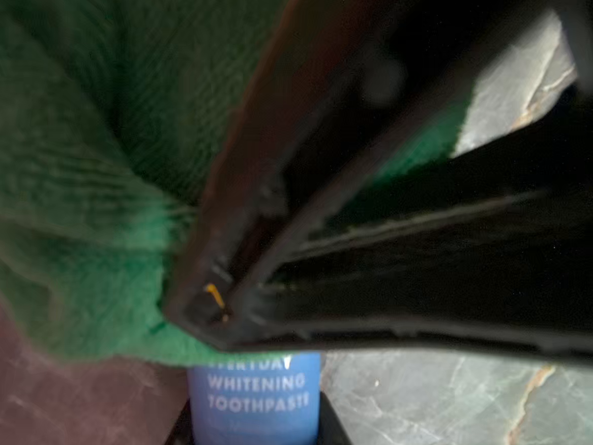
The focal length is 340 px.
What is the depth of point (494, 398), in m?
0.102
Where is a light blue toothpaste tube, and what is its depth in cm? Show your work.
Location: (257, 400)
Edge pixels: (194, 438), (316, 438)
Size in pixels = 316 - 194 = 122 px
Actual size ≈ 2.6 cm
Distance from the camera = focal length × actual size / size in pixels = 340 × 2.6 / 122 = 7.2 cm
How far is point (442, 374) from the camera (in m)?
0.100
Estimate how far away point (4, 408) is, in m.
0.095
